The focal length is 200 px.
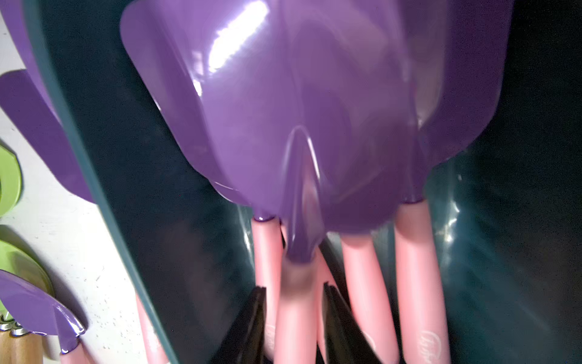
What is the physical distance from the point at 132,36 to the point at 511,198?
0.531 ft

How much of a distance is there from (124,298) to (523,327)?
0.287m

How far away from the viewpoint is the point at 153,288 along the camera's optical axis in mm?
85

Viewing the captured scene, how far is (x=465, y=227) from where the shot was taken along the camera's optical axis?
0.372 ft

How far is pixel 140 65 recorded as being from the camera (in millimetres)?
72

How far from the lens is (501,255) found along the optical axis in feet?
0.318

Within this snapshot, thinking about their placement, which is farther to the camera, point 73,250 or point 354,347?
point 73,250

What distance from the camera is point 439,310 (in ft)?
0.337

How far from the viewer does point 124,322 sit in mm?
208

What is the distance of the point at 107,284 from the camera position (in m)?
0.194

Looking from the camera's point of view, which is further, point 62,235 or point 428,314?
point 62,235

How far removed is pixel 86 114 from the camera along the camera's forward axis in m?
0.063

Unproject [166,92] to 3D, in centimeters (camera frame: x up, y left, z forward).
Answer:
(3.0, 4.6, 7.5)

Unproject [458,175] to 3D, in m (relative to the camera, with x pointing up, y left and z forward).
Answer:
(0.002, -0.091, 0.110)

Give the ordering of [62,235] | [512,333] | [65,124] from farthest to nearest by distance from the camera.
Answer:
[62,235] → [512,333] → [65,124]

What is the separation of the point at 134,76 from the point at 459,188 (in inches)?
6.30

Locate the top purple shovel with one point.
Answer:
(302, 126)

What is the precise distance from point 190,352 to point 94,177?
8.8 centimetres
